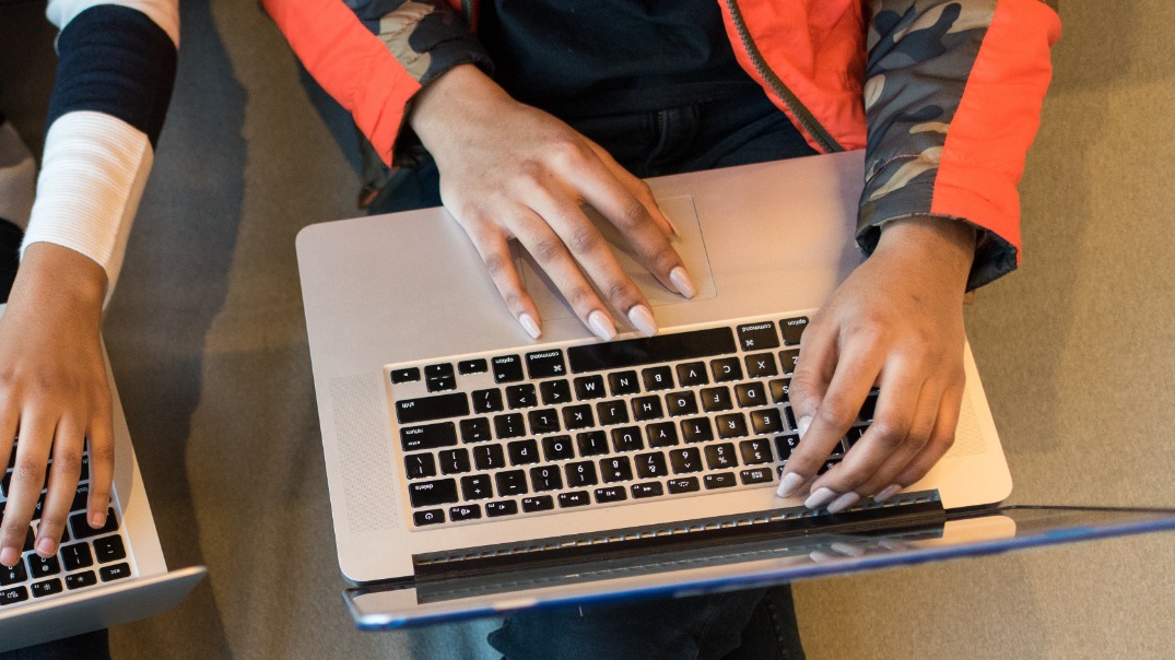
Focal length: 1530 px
Input: which is deeper the laptop hinge or the point at x=634, y=132
a. the point at x=634, y=132 b. the laptop hinge
Output: a
Input: Between the open laptop near x=614, y=419 and the point at x=151, y=659, what's closest to the camera?
a. the point at x=151, y=659 b. the open laptop near x=614, y=419
Output: b
Input: Estimate the distance between the camera and the point at x=742, y=495.
a. 449 millimetres b. 255 millimetres c. 790 millimetres
Output: c
